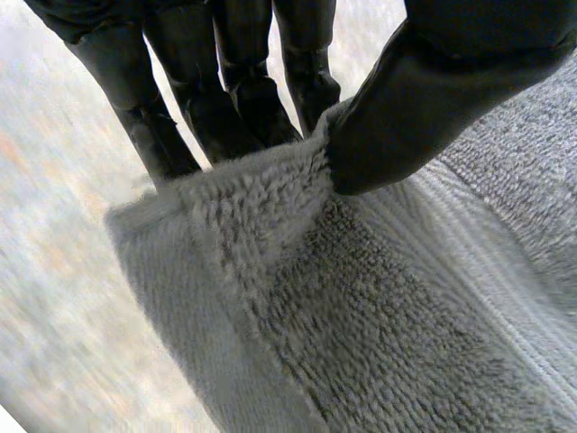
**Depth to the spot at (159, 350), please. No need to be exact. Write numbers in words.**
Five hundred seventy-four millimetres.

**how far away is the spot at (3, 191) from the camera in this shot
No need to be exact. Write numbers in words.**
Five hundred twenty-eight millimetres.

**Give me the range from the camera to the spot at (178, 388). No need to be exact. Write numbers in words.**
Five hundred seventy-six millimetres.

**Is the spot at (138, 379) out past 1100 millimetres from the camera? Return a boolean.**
False

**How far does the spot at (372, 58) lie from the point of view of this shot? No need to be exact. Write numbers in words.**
Seven hundred forty-eight millimetres.

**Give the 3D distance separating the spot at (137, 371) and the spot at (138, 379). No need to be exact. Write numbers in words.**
Thirteen millimetres.

